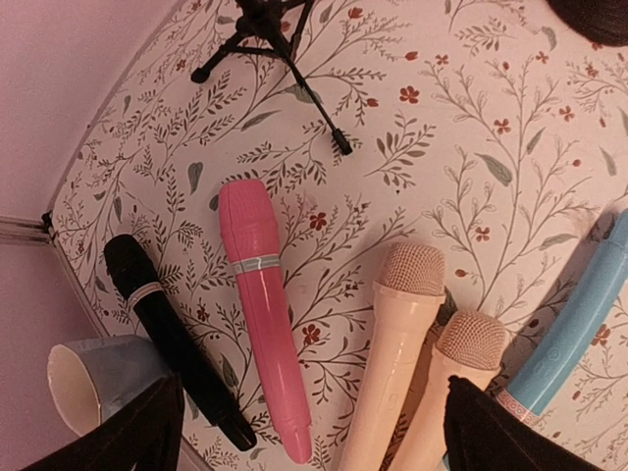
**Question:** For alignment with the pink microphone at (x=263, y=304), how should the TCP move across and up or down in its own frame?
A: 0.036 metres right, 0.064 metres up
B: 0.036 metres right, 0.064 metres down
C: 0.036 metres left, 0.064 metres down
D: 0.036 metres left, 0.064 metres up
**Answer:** C

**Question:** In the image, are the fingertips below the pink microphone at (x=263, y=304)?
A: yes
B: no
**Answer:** A

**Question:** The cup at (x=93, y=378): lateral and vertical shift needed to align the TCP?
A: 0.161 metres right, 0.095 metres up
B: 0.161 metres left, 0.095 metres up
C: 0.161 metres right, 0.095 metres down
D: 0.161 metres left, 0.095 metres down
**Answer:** D

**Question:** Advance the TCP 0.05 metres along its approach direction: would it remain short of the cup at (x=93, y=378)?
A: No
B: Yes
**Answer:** B

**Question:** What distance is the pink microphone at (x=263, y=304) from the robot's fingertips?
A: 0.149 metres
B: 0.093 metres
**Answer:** A

